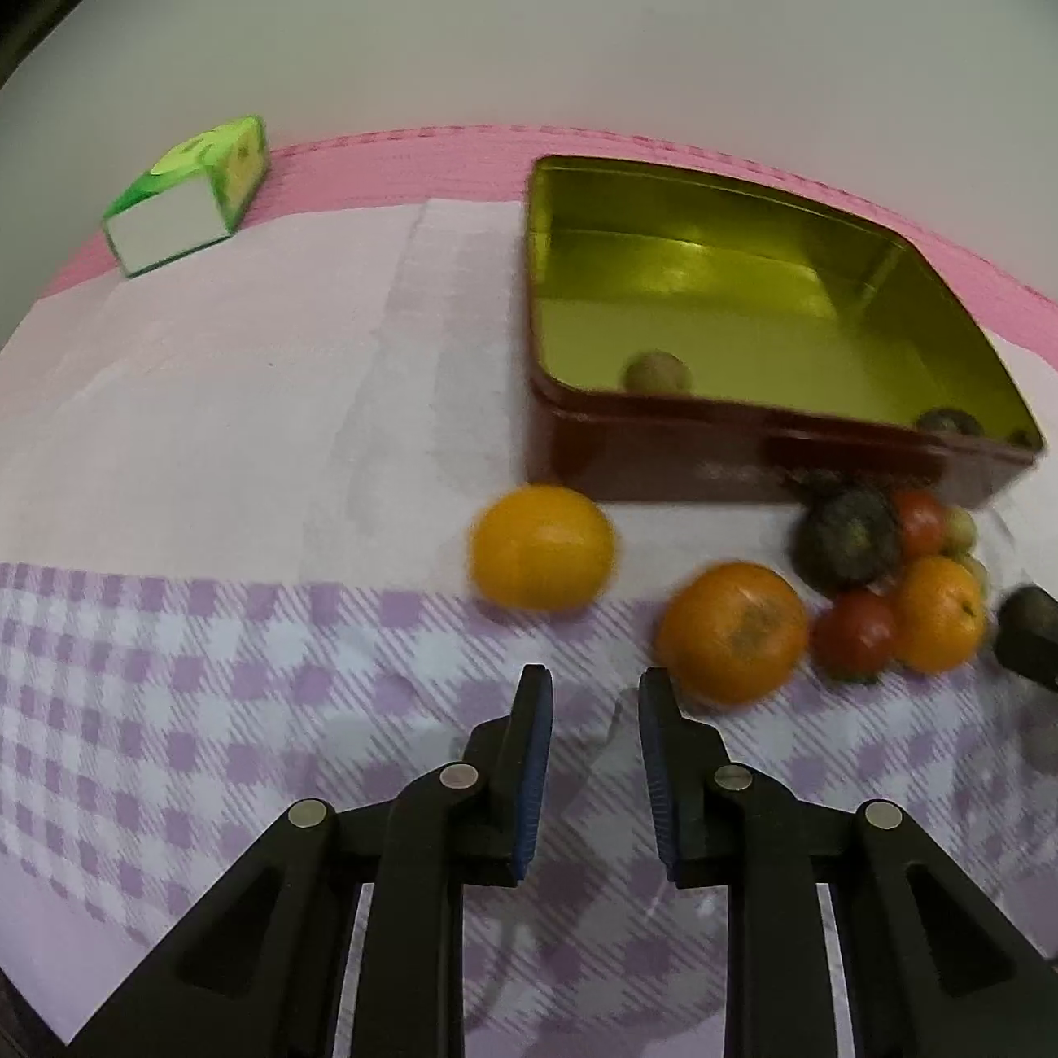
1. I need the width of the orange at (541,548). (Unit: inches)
roughly 1.5 inches
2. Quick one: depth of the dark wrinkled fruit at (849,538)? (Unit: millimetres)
roughly 151 millimetres
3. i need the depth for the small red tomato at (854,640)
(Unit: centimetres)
roughly 13.8 centimetres
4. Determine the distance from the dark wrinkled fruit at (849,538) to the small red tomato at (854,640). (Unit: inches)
roughly 1.4 inches
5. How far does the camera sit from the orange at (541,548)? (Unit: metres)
roughly 0.125 metres
